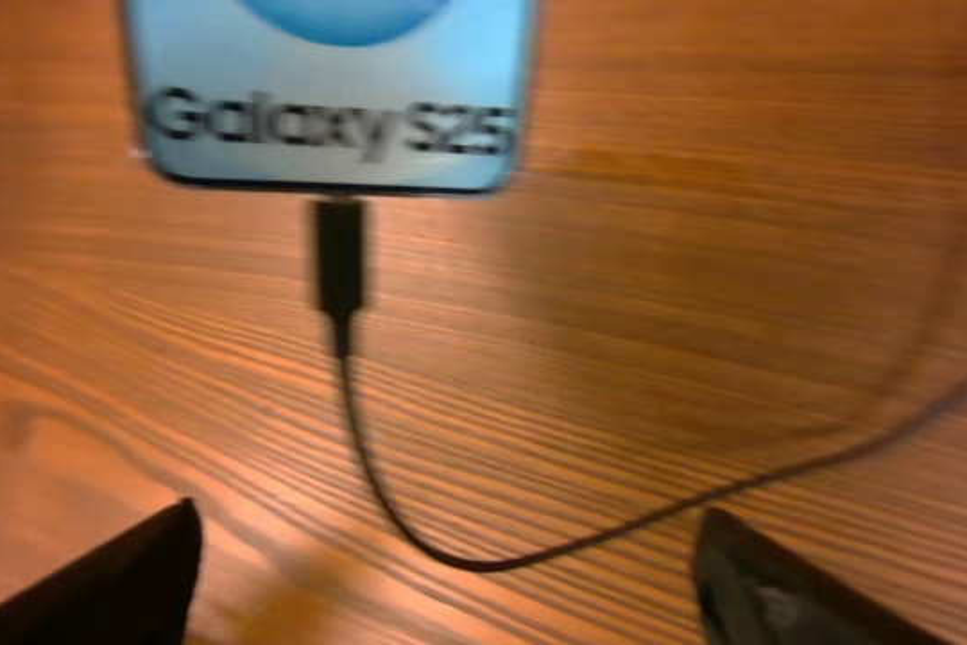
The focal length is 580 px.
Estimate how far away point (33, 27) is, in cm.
48.4
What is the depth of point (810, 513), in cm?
25.1
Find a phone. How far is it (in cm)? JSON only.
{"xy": [307, 95], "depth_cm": 9.8}
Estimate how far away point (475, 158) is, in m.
0.105
